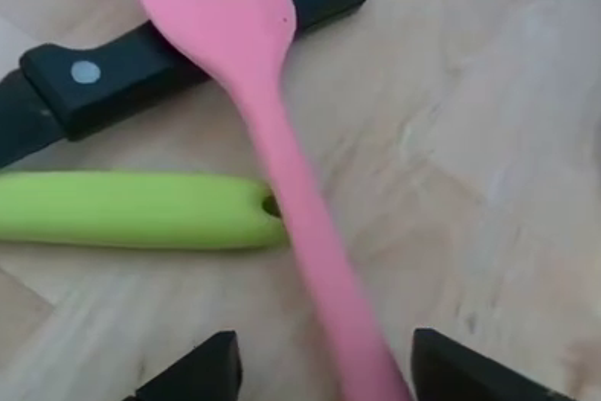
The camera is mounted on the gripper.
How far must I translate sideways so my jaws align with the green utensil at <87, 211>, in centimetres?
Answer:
3.9 cm to the left
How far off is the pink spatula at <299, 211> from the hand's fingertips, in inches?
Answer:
1.4 in
